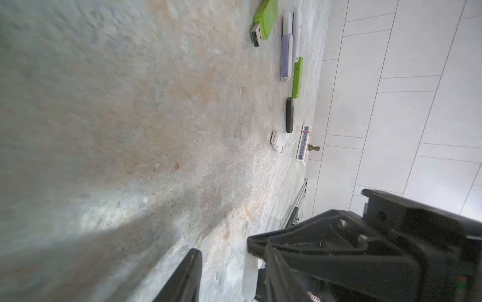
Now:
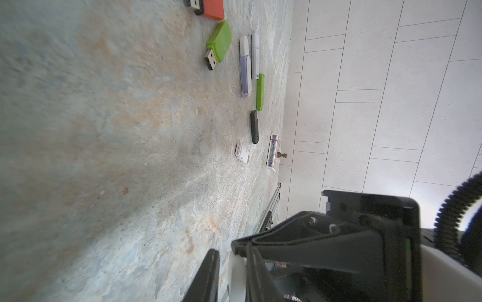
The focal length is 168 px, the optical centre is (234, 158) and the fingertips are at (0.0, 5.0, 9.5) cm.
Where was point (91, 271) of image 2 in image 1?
[145, 243]
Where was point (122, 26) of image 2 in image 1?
out of view
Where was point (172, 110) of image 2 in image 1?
[219, 87]
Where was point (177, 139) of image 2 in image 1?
[222, 118]
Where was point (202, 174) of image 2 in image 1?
[241, 159]
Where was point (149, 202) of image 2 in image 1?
[195, 181]
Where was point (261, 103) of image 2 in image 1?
[298, 90]
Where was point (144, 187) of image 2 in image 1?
[192, 165]
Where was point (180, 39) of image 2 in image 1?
[231, 9]
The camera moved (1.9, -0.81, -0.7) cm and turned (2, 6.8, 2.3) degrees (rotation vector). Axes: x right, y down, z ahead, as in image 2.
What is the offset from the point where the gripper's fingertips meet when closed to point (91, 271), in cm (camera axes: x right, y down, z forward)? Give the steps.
In image 1: (145, 243)
Lens distortion: small
Without the rotation = (145, 243) rotated by (-2, -6.8, -2.3) degrees = (120, 262)
Parallax in x = 120 - 91 = 29 px
Pixels from centre = 120 - 234 = -114 px
Depth = (focal length · move right - pixels from centre · move ahead) / parallax = (168 · 1.9 - (-114) · (-0.7)) / 29 = (319.2 - 79.8) / 29 = 239.4 / 29 = 8.3 cm
Right of the camera ≈ -7.1 cm
Down from the camera ≈ 5.2 cm
From the fingertips = (right, down, depth) - fingertips = (-7.1, 5.2, 8.3) - (0.0, 5.0, 9.5) = (-7.1, 0.2, -1.2) cm
Between the fingers? no
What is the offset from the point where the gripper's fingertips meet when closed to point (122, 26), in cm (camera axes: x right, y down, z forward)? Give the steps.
In image 1: out of view, so can't triangulate
Estimated depth ≈ 8.2 cm
Right of the camera ≈ -5.4 cm
Down from the camera ≈ -6.0 cm
From the fingertips = (right, down, depth) - fingertips = (-5.4, -6.0, 8.2) - (0.0, 5.0, 9.5) = (-5.4, -11.0, -1.3) cm
Between the fingers? no
